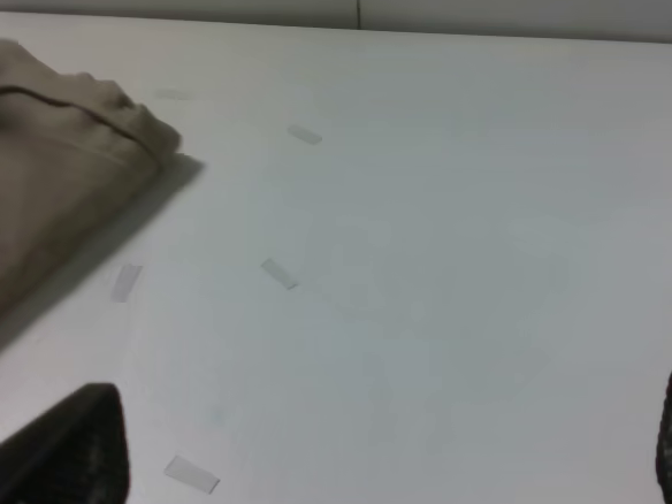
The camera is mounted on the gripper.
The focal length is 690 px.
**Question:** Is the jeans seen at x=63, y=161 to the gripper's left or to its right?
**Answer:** My answer: left.

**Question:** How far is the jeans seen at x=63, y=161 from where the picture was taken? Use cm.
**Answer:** Somewhere near 45.0cm.

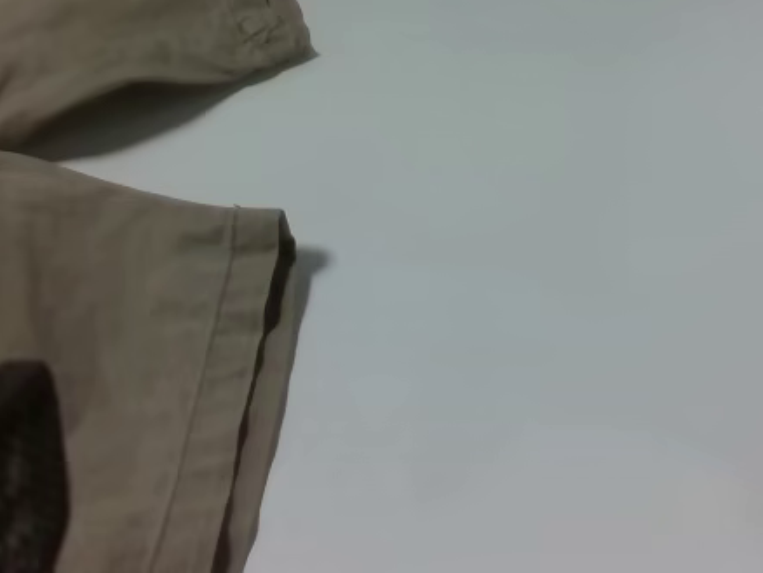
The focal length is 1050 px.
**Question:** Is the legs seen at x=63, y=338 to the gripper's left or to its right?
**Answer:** My answer: left.

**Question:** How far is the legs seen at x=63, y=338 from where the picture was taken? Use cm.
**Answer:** Somewhere near 42.2cm.

